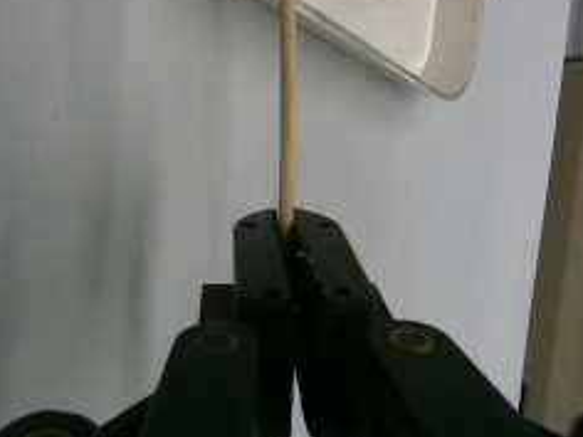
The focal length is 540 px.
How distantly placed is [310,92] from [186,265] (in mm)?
69

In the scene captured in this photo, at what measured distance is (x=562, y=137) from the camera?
1297 millimetres

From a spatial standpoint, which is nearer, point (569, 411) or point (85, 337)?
point (85, 337)

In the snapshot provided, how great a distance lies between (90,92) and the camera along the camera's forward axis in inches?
4.10

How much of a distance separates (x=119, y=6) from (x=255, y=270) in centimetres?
6.6

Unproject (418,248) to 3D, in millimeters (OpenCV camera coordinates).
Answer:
(55, 13, 244)

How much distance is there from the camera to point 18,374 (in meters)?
0.096

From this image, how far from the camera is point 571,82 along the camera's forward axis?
4.278 feet

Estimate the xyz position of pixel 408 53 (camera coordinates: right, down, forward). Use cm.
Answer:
(4.5, -6.4, 21.3)

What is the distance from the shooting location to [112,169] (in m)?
0.110

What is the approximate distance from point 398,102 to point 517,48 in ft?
0.521

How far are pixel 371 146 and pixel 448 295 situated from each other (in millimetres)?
113

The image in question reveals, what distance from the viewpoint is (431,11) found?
22.5 centimetres

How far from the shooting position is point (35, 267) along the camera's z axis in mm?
98

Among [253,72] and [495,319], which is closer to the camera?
[253,72]

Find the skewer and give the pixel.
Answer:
(287, 72)

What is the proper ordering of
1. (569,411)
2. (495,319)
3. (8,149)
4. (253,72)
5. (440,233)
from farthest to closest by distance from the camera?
(569,411) > (495,319) > (440,233) > (253,72) > (8,149)

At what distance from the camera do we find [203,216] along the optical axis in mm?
134
